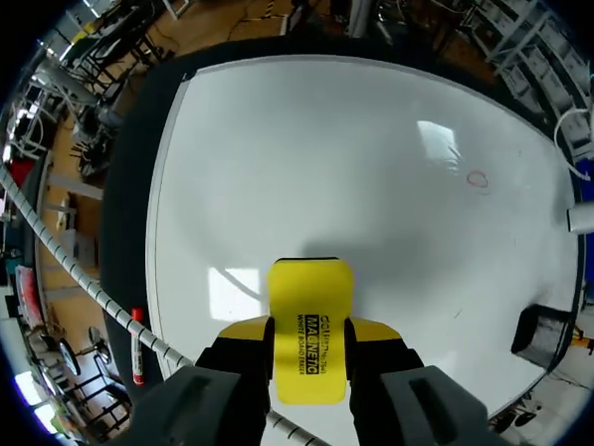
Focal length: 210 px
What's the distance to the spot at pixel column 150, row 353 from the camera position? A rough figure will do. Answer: 184 mm
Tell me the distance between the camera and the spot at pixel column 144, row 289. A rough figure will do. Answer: 192 mm
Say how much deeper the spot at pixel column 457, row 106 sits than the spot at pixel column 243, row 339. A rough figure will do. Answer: 115 mm
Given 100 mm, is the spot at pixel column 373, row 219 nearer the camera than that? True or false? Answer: false
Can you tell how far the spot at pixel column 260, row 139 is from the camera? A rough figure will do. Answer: 198 mm
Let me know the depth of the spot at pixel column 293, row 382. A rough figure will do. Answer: 98 mm
